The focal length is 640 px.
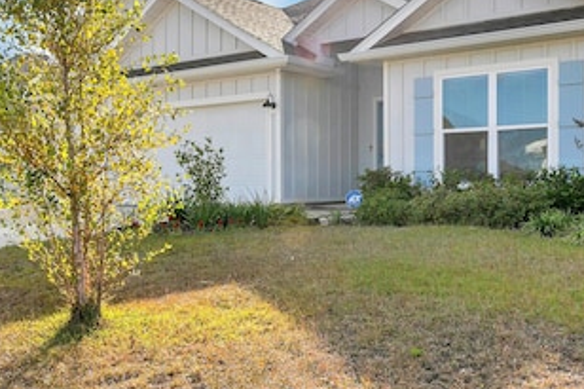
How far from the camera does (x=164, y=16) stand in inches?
578

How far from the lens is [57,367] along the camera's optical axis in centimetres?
397

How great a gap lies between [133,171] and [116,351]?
1249 mm

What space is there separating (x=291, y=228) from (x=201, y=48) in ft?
19.1

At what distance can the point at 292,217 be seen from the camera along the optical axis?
1052cm

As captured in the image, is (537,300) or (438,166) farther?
(438,166)

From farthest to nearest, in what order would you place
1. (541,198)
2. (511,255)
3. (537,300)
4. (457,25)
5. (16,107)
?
(457,25), (541,198), (511,255), (537,300), (16,107)

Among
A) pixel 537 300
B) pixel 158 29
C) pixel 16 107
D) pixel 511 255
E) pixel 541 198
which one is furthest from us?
pixel 158 29

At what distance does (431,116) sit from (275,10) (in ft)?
21.9

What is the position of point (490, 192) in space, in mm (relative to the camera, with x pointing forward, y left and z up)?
(9552, -2949, 28)

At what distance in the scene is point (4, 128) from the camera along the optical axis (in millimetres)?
4167

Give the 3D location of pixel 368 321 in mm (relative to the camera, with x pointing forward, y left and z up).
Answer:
(4633, -554, -916)

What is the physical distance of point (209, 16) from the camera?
1339 cm

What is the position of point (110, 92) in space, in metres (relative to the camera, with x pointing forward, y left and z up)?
(4.40, 1.23, 0.70)

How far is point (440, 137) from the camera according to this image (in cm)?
1135

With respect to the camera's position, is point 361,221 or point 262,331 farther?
point 361,221

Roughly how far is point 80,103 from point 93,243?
1110 millimetres

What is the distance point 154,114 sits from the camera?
4648mm

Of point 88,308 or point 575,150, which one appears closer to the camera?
point 88,308

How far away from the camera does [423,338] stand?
423 cm

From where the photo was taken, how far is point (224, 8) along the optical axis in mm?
14034

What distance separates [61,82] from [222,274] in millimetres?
2814

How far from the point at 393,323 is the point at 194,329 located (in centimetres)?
143
